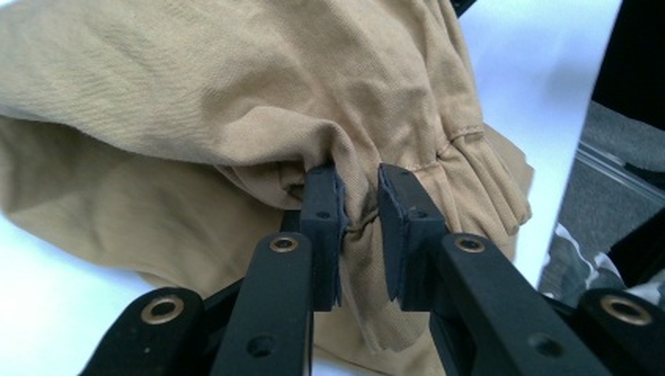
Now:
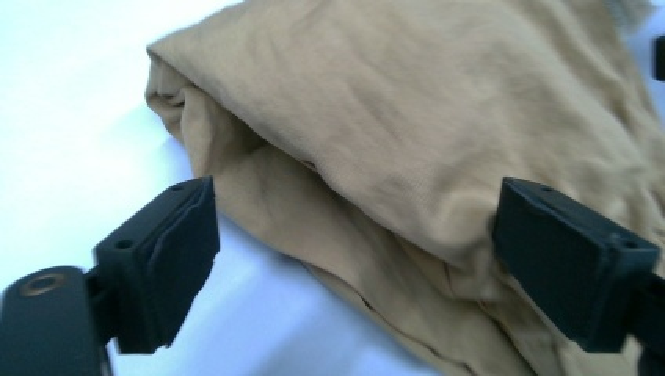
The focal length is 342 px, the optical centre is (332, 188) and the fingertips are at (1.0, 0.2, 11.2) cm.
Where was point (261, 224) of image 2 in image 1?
[85, 245]
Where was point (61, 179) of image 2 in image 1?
out of view
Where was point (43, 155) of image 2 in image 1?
out of view
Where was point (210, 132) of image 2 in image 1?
[10, 160]
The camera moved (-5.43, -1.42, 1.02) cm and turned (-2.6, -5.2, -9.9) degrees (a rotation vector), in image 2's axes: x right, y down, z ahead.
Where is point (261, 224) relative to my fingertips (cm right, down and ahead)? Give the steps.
Match in image 1: (85, 245)
Lens distortion: small
Without the rotation = (85, 245) rotated by (2.6, 5.2, 9.9) degrees = (126, 188)
Parallax in x = 126 − 261 = -135 px
Pixels from centre = 126 − 332 = -206 px
Depth = (focal length × move right − pixels from centre × move ahead) ÷ parallax = (342 × (-5.43) − (-206) × 1.02) ÷ (-135) = (-1857.06 − (-210.12)) ÷ (-135) = -1646.94 ÷ (-135) = 12.2 cm
Right of the camera = (x − centre x) × depth ÷ focal length = (261 − 332) × 12.2 ÷ 342 = -2.5 cm
Down from the camera = (y − centre y) × depth ÷ focal length = (224 − 188) × 12.2 ÷ 342 = 1.3 cm
From the fingertips = (right, down, depth) − fingertips = (-2.5, 1.3, 12.2) − (1.0, 0.2, 11.2) = (-3.5, 1.1, 1.0) cm
Would closing now pinch that exact spot? maybe
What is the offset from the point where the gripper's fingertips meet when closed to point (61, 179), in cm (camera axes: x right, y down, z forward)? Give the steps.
Match in image 1: out of view, so can't triangulate
Depth by eye ≈ 13.2 cm
Right of the camera = (x − centre x) × depth ÷ focal length = (61 − 332) × 13.2 ÷ 342 = -10.5 cm
Down from the camera = (y − centre y) × depth ÷ focal length = (179 − 188) × 13.2 ÷ 342 = -0.3 cm
From the fingertips = (right, down, depth) − fingertips = (-10.5, -0.3, 13.2) − (1.0, 0.2, 11.2) = (-11.5, -0.5, 2.0) cm
Would closing now pinch that exact spot? no
